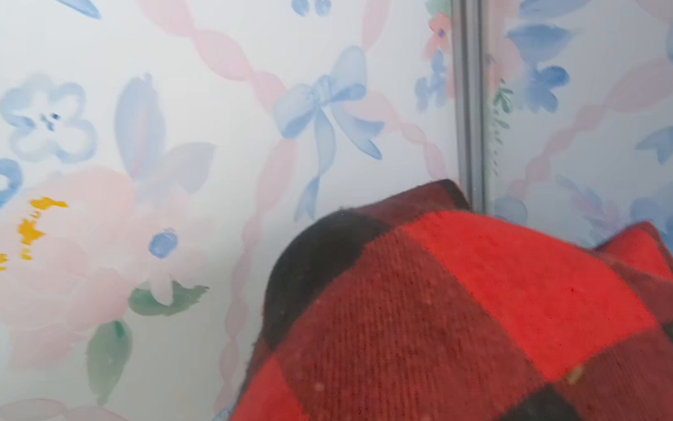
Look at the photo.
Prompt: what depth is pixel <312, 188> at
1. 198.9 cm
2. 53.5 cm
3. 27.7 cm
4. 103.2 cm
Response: 2.

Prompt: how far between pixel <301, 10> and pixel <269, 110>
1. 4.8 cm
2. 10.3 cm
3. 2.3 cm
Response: 2.

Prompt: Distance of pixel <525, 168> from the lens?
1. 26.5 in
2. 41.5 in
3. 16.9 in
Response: 1.

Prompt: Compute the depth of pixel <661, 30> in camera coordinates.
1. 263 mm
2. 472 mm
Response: 2.

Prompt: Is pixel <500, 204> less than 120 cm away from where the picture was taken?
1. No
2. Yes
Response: 2.

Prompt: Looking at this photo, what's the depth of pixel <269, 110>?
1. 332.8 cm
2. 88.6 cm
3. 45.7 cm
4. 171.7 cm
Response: 3.

